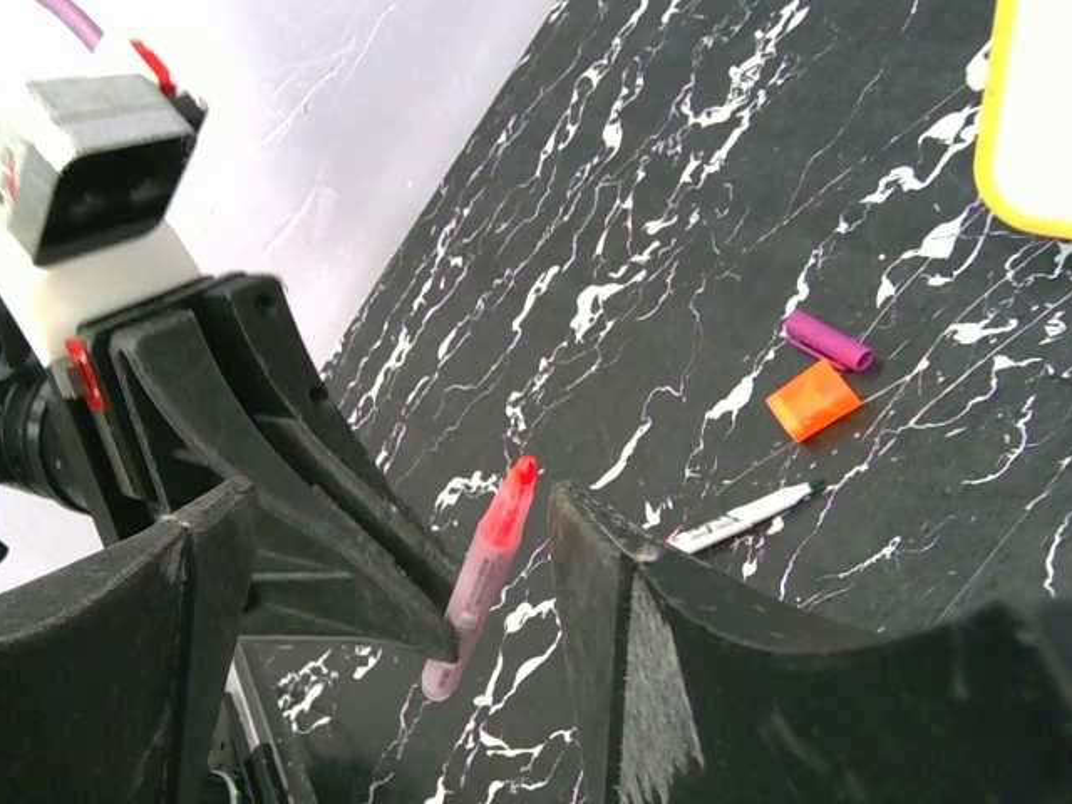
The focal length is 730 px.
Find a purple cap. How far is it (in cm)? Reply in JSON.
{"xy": [828, 339], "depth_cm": 32.2}
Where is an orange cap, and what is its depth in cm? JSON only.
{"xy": [813, 402], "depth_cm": 31.3}
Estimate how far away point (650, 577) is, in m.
0.091
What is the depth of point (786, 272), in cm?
36.4
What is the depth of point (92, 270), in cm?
19.6
